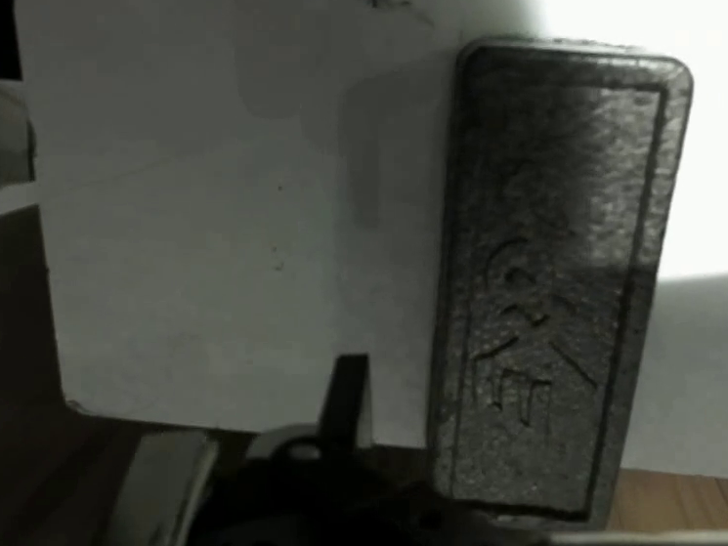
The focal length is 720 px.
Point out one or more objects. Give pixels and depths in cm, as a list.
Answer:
- dark grey eraser block (548, 246): 17.7 cm

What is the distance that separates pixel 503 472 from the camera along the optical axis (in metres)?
0.20

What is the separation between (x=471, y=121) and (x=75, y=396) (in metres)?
0.15

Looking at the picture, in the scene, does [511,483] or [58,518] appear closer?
[511,483]

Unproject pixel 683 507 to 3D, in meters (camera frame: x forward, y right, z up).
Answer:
(0.476, 0.224, -0.165)

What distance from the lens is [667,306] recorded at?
191mm

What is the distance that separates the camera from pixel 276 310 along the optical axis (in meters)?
0.21

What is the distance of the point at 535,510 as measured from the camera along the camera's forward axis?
0.644 feet

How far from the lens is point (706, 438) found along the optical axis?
0.20m

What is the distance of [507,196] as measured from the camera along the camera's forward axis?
0.18 m

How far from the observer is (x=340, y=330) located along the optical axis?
0.687 ft

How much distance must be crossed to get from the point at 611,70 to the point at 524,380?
0.08 m

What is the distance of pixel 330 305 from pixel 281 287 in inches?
0.58

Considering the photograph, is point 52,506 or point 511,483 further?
point 52,506

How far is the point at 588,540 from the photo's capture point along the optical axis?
9.2cm

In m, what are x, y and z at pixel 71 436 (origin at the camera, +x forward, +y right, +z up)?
(0.507, -0.197, -0.112)

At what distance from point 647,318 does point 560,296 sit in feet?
0.08
